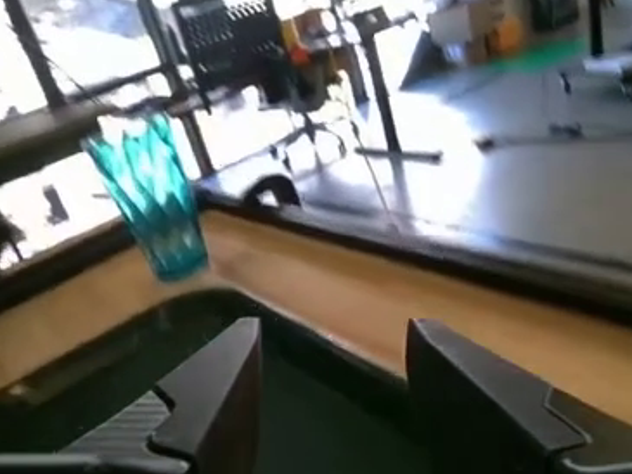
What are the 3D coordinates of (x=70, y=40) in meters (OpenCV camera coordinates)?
(-1.519, -1.212, 3.412)

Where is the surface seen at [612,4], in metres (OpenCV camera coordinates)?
(2.015, -1.590, 3.964)

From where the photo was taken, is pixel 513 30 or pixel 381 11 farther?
pixel 513 30

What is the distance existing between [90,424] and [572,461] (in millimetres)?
395

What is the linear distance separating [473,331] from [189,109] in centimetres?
222.0

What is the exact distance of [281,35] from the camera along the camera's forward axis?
2.486 metres

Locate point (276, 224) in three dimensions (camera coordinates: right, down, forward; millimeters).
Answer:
(-46, -15, 645)

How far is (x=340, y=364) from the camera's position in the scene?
35.7cm

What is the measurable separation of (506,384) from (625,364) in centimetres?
28.3

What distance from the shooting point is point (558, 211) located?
7.412 ft

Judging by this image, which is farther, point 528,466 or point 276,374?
point 276,374

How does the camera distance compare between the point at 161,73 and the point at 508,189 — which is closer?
the point at 508,189

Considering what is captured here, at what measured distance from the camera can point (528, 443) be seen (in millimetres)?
64

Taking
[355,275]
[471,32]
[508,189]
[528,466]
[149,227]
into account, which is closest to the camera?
[528,466]

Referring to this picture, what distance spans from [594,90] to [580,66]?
0.289 metres

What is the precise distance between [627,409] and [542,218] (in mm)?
2098

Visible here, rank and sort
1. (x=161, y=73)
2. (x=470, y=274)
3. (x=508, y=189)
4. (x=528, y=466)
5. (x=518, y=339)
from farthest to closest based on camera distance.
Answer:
(x=161, y=73)
(x=508, y=189)
(x=470, y=274)
(x=518, y=339)
(x=528, y=466)

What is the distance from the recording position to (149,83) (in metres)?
3.702

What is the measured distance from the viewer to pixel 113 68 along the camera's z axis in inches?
140.61

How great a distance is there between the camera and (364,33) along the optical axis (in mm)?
2791

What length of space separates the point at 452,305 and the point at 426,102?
4.109 m

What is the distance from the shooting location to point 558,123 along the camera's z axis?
3145 mm

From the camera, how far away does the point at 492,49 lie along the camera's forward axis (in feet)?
16.262
